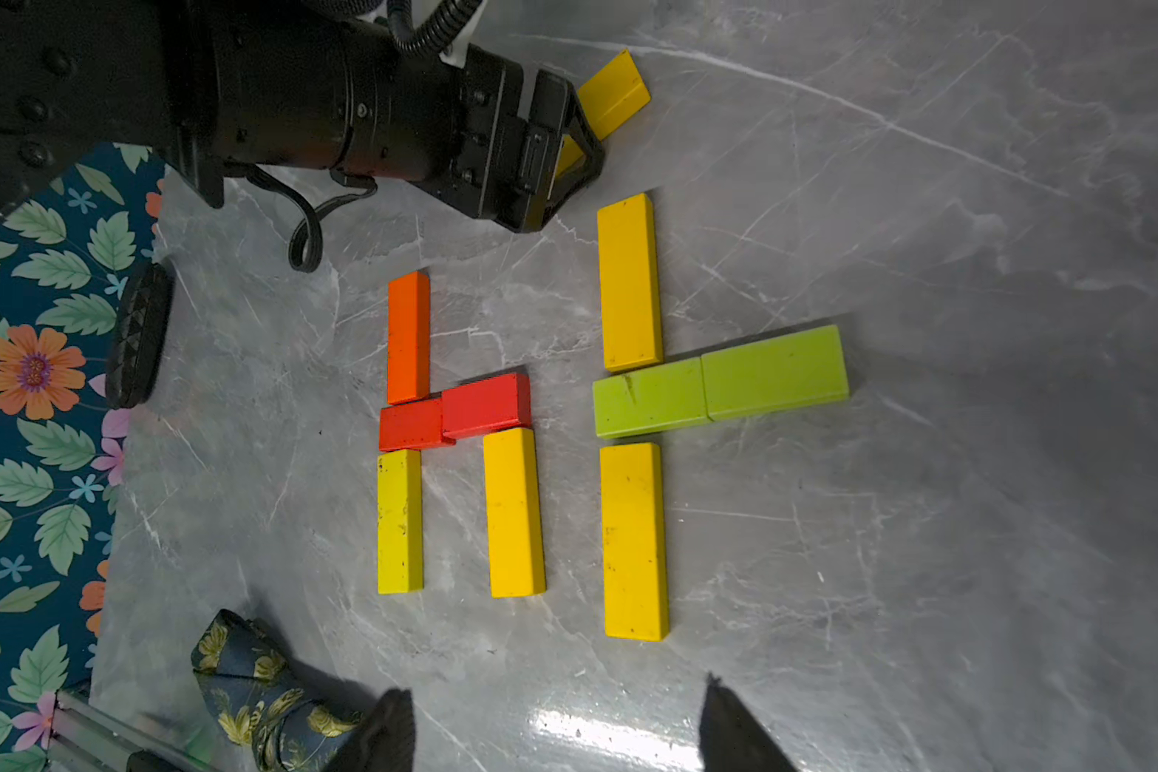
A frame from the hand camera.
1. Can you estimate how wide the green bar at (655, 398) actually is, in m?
About 0.031 metres, judging by the image.
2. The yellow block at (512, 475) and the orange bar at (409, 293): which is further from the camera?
The orange bar, it's more distant.
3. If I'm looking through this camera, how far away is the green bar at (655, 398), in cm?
Estimated at 25.5 centimetres.
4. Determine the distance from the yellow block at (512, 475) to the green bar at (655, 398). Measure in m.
Close to 0.093 metres.
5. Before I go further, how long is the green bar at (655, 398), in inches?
It measures roughly 2.2 inches.
